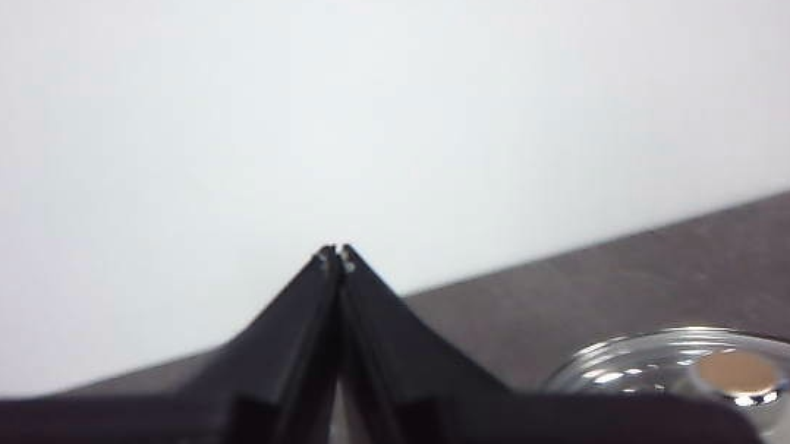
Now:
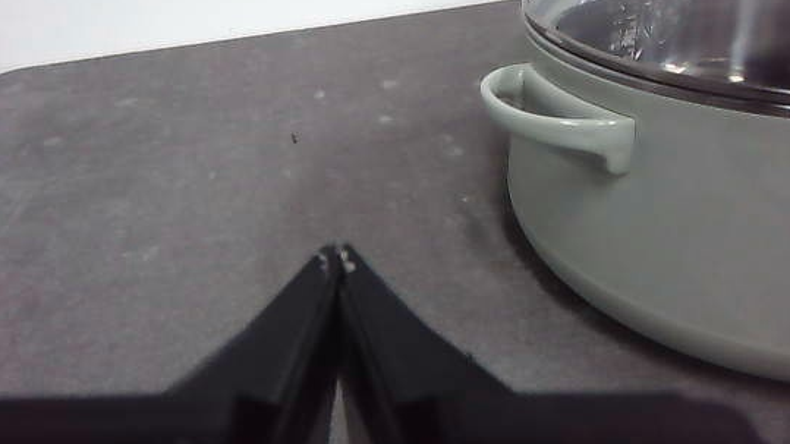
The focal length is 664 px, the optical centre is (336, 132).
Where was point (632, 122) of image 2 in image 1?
out of view
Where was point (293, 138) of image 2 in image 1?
out of view
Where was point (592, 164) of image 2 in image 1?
out of view
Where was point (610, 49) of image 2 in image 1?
out of view
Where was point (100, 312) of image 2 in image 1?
out of view
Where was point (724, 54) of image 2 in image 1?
hidden
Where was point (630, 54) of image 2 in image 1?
out of view
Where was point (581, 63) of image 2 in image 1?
out of view
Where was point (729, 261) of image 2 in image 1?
out of view
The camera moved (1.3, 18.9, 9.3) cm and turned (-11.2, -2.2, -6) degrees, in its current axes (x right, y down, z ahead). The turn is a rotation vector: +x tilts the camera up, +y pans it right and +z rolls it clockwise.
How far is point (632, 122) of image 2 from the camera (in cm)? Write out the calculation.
Match in image 1: out of view, so can't triangulate
Depth by eye ≈ 25.8 cm
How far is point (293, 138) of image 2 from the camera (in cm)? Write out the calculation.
Match in image 1: out of view, so can't triangulate
Depth by eye ≈ 53.8 cm
